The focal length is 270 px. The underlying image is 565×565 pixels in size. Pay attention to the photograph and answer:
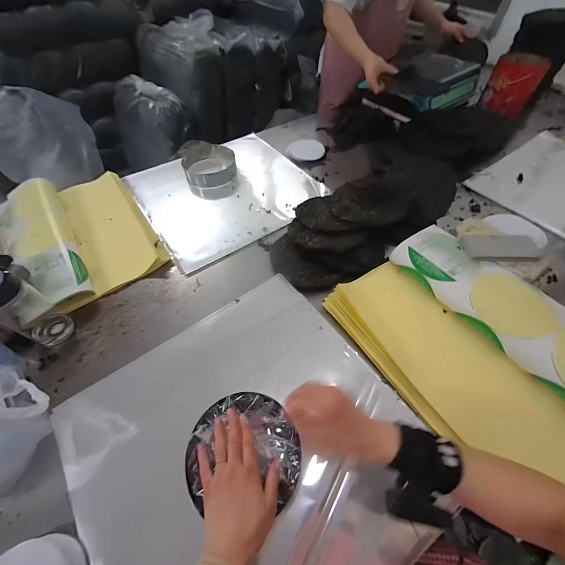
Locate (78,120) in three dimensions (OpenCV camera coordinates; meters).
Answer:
(-1.355, -1.072, 1.805)

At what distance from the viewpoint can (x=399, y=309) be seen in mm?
628

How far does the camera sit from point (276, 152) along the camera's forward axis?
3.268 feet

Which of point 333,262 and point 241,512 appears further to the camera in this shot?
point 333,262

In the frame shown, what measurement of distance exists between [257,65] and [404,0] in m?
1.03

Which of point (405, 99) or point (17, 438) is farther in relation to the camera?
point (405, 99)

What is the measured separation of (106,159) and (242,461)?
8.572ft

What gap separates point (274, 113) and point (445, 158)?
58.56 inches

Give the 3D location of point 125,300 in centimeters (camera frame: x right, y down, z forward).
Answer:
(-38.3, 4.4, 66.3)

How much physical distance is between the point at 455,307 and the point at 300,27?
1.96 m

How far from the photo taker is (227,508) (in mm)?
345

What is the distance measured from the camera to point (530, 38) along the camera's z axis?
1.11m

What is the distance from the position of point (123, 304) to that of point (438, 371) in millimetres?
745

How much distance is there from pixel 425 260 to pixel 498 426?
362mm

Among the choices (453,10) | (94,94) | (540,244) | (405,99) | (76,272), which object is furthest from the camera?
(94,94)

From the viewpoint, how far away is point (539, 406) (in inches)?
20.08

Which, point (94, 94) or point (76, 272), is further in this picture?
point (94, 94)

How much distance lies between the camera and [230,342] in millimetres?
605

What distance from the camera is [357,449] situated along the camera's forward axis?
0.36 meters

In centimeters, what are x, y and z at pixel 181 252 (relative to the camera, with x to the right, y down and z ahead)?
(-27.5, -8.1, 74.2)

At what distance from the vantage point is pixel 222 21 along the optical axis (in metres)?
2.09

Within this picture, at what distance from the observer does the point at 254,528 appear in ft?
1.08

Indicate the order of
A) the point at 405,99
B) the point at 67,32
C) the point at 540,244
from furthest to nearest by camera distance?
the point at 67,32, the point at 405,99, the point at 540,244
